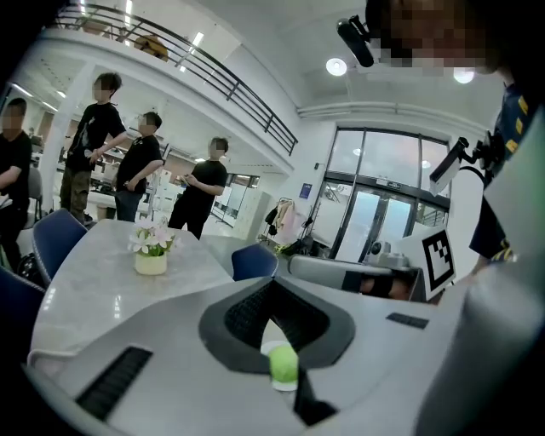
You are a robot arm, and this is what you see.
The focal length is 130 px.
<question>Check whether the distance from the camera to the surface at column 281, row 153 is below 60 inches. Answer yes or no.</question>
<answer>no</answer>
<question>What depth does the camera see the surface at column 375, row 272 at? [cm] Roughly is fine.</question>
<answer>approx. 9 centimeters</answer>
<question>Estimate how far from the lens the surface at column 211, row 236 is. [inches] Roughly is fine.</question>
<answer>approx. 130 inches</answer>
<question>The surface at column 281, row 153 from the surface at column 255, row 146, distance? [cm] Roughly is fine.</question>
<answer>approx. 99 centimeters</answer>
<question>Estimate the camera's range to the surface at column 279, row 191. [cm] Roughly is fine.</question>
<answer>approx. 413 centimeters</answer>
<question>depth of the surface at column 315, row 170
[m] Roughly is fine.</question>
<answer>approx. 3.54 meters</answer>
